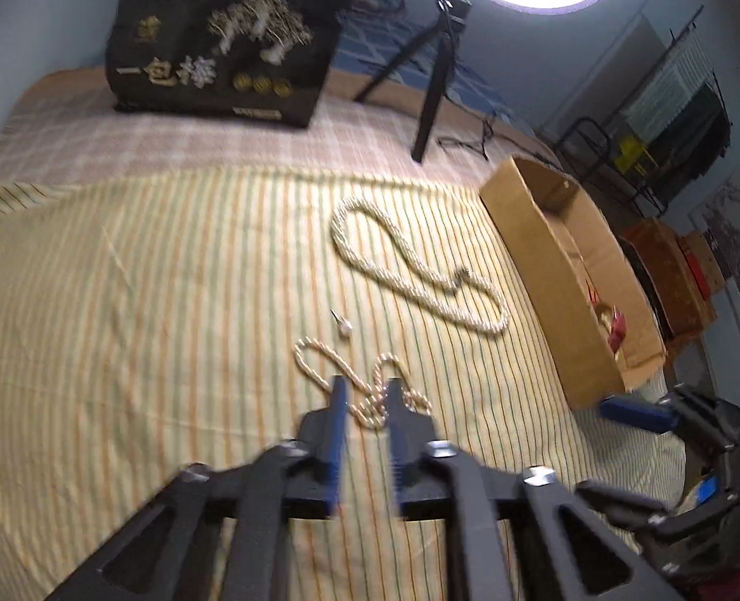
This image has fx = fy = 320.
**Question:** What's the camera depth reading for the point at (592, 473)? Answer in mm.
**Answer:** 218 mm

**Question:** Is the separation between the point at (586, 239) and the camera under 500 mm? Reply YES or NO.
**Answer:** YES

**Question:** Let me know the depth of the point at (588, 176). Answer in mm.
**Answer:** 1494 mm

